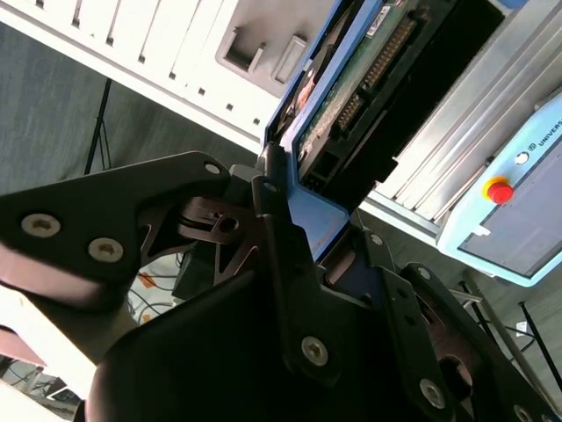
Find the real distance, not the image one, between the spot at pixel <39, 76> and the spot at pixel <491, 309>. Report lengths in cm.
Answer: About 204.2 centimetres
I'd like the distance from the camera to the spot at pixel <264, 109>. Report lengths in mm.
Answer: About 456 millimetres
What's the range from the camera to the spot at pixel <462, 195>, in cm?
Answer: About 52.3 centimetres
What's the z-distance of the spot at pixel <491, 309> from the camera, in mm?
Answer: About 1539 millimetres
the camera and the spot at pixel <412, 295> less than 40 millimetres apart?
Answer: No
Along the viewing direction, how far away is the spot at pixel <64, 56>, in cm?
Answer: About 117.9 centimetres
